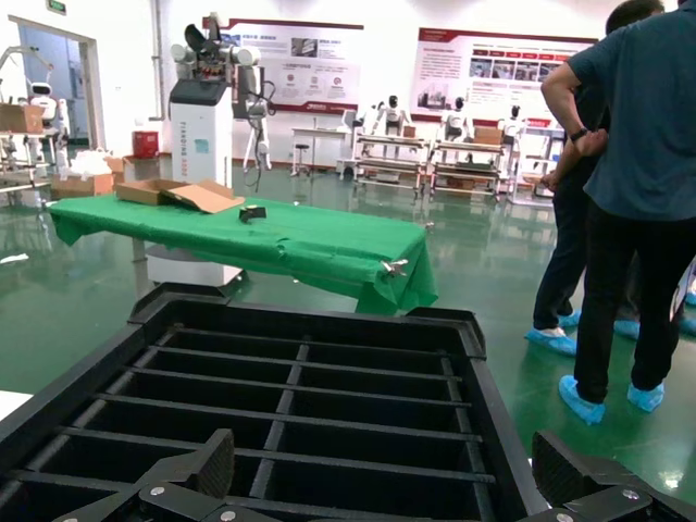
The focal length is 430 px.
Question: If I'm looking through this camera, how far away is point [560, 15]?
A: 11.1 ft
B: 18.8 ft
C: 6.5 ft
Answer: B: 18.8 ft

Question: I need the depth offset of point [53, 177] relative to point [109, 346], please.
A: 13.6 ft
B: 42.9 ft
C: 24.2 ft
Answer: A: 13.6 ft

Question: Which is farther from the spot the photo was taken from, point [326, 147] or point [574, 171]?
A: point [326, 147]
B: point [574, 171]
Answer: A: point [326, 147]

Question: I need to know which is nearer the camera, point [655, 306] or point [443, 135].
A: point [443, 135]
B: point [655, 306]
Answer: B: point [655, 306]

